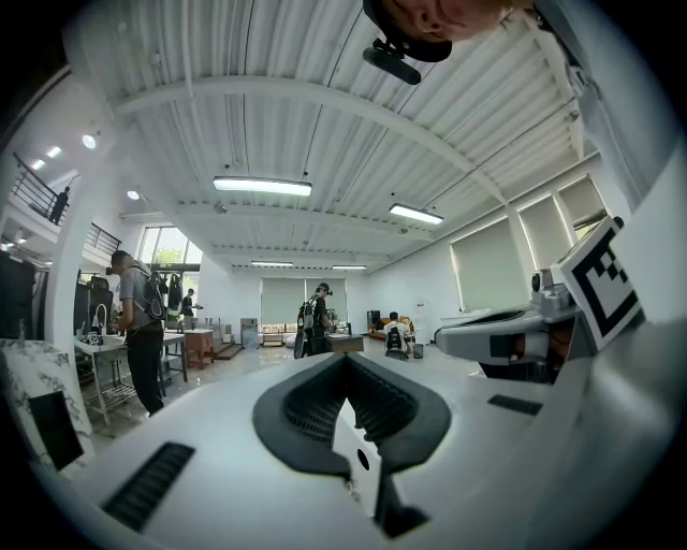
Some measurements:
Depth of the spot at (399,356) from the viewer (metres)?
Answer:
2.65 m
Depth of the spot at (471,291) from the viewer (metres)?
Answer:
3.14 m
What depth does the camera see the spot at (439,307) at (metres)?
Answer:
3.87 m
